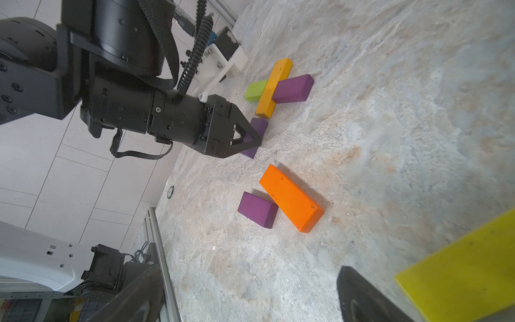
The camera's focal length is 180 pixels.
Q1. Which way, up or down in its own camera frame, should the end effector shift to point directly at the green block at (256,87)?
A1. Up in the wrist-cam view.

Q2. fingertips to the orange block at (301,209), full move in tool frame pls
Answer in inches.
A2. Shift 2 inches right, 1 inch down and 3 inches forward.

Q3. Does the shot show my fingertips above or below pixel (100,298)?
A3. The fingertips appear above pixel (100,298) in the shot.

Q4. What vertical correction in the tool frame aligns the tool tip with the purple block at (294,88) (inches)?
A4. Looks like 3 inches up.

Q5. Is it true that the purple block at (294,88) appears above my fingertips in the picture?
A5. Yes.

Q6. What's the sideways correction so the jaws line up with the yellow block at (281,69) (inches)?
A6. 2 inches right, roughly.

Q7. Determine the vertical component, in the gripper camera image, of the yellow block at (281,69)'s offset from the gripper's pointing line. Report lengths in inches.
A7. Approximately 4 inches up.

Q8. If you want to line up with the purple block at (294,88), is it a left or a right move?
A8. For the purple block at (294,88), it's right.

